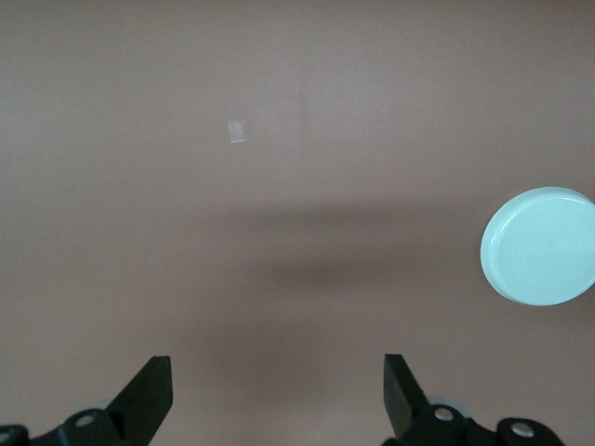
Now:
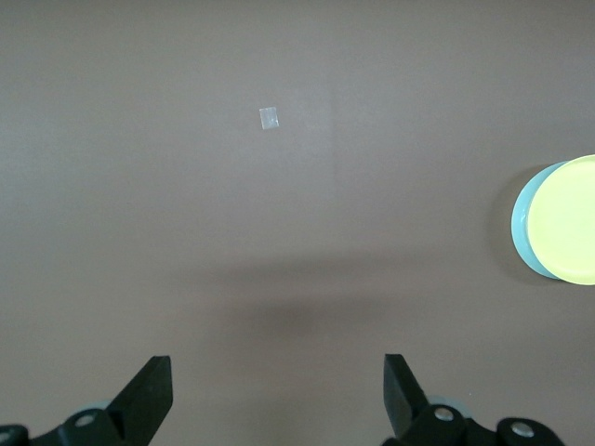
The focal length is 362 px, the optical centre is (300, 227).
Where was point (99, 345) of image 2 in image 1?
[78, 341]
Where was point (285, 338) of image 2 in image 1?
[253, 344]
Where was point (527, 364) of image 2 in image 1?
[486, 378]
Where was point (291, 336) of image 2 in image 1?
[258, 342]
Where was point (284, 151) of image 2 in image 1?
[252, 165]
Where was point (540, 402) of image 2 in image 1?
[496, 413]
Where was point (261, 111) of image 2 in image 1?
[230, 123]
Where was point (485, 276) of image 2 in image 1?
[450, 295]
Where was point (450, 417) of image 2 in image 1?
on the gripper
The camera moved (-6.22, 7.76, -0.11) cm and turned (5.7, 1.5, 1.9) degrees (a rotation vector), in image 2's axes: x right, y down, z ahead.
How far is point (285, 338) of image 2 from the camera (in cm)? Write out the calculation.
Match in image 1: (253, 344)
Lens distortion: small
With the camera's turn undone = (253, 344) rotated by (-5.7, -1.5, -1.9) degrees = (246, 388)
Parallax in y = 388 − 338 = 50 px
Pixels from centre = 388 − 227 = 161 px
Depth = (focal length × move down − pixels from centre × move ahead) / parallax = (362 × 7.76 − 161 × (-0.11)) / 50 = (2809.12 − (-17.71)) / 50 = 2826.83 / 50 = 56.5 cm
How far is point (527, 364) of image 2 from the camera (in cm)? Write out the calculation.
Match in image 1: (486, 378)
Lens distortion: small
With the camera's turn undone = (486, 378) rotated by (-5.7, -1.5, -1.9) degrees = (488, 413)
Parallax in y = 413 − 364 = 49 px
Pixels from centre = 413 − 227 = 186 px
Depth = (focal length × move down − pixels from centre × move ahead) / parallax = (362 × 7.76 − 186 × (-0.11)) / 49 = (2809.12 − (-20.46)) / 49 = 2829.58 / 49 = 57.7 cm
